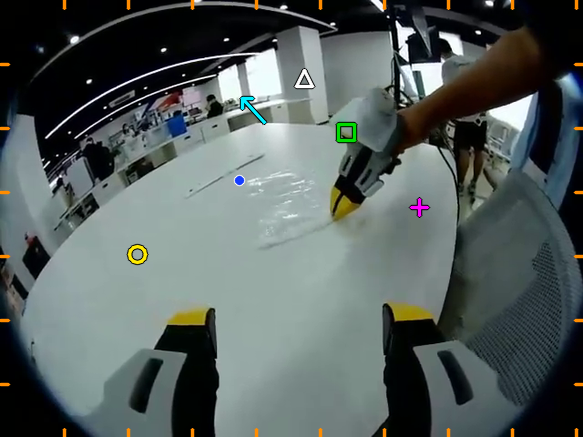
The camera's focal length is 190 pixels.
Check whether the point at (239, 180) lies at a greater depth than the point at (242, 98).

no

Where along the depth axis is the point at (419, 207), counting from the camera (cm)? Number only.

31.1

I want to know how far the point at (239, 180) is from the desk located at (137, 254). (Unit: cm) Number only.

32.1

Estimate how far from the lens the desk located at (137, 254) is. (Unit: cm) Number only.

30.3

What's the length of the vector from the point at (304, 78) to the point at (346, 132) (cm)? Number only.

456.4

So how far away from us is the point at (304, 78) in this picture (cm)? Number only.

356.2

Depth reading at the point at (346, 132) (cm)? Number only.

20.4

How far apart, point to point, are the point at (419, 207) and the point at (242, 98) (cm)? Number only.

655.4

